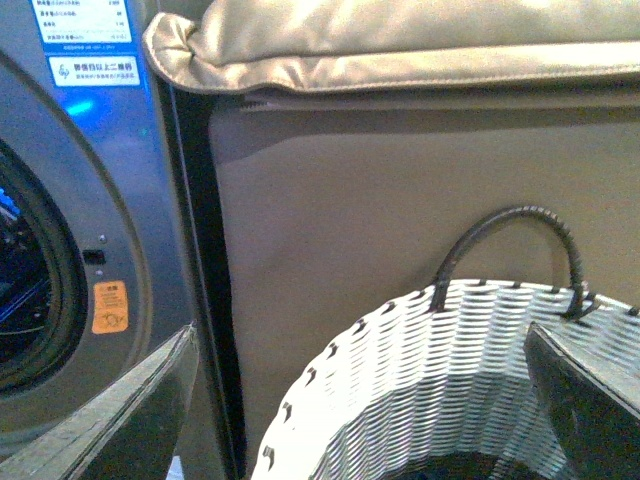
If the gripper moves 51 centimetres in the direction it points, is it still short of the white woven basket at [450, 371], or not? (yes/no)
no

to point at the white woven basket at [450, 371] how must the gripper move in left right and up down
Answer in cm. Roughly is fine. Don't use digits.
right thirteen centimetres, down twenty-five centimetres

